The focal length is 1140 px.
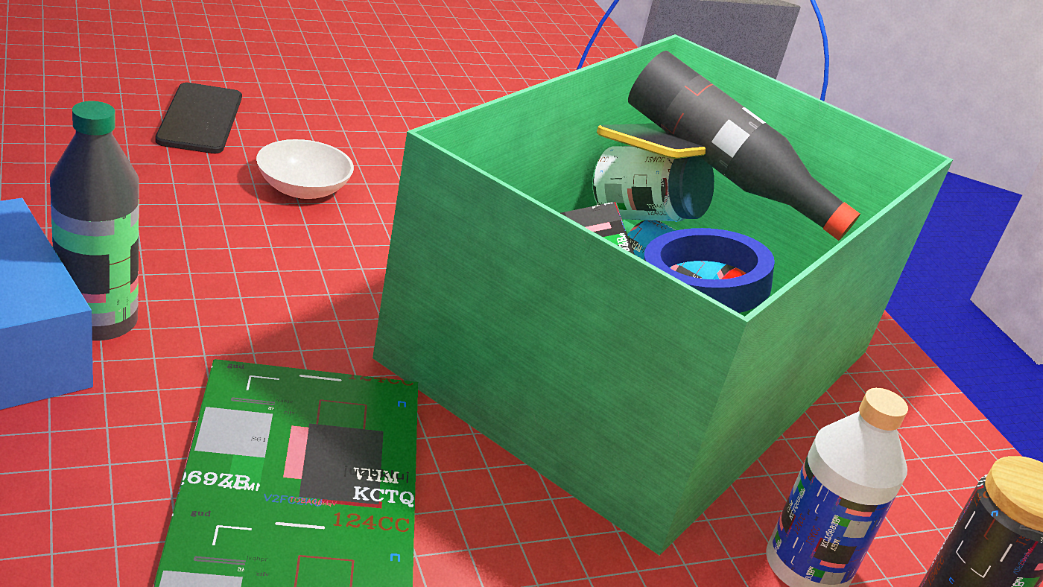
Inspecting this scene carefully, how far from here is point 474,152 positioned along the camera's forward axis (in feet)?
3.106

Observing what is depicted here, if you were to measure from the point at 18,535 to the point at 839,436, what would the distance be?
1.850 feet

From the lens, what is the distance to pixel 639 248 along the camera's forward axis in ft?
3.598

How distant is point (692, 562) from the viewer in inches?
33.77

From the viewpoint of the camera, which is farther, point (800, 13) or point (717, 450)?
point (800, 13)

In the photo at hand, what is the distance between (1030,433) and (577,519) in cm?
213.7

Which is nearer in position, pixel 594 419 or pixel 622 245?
pixel 594 419

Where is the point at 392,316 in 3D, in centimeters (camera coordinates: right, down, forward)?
(-10.8, 2.0, 94.9)

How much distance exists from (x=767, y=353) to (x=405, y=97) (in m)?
0.739

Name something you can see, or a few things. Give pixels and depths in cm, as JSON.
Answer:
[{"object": "jar", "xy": [652, 185], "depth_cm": 106.3}, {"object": "bottle", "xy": [841, 495], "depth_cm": 80.0}]

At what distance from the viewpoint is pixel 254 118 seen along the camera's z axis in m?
1.298

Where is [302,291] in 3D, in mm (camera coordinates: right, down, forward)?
(-200, -2, 1044)

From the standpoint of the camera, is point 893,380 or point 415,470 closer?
point 415,470

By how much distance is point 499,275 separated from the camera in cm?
85.7

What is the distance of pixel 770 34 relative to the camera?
3.753 metres

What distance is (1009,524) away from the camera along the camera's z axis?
767 millimetres

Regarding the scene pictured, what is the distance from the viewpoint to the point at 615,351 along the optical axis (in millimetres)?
813

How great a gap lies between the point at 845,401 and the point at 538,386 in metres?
0.351
